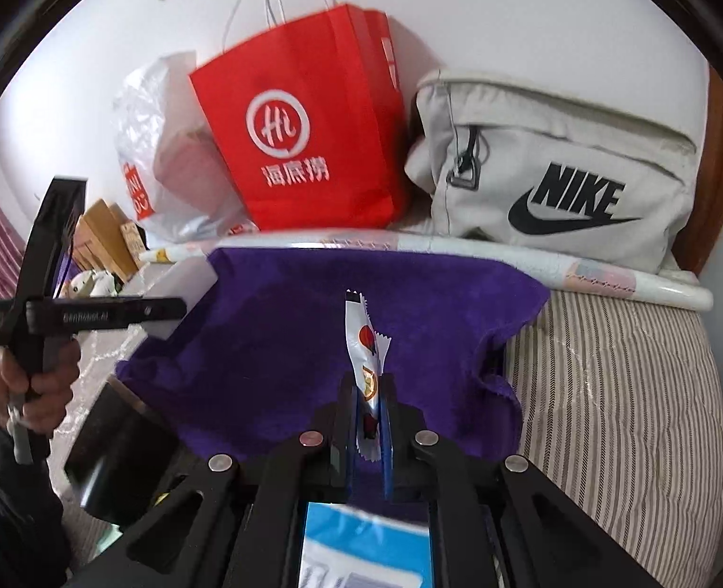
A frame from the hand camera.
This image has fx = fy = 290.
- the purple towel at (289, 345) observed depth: 0.253 m
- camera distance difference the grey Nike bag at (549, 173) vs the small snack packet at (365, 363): 0.095 m
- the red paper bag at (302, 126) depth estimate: 0.277 m
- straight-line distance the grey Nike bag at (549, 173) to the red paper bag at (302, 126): 0.251 m
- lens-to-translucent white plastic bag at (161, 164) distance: 0.313 m
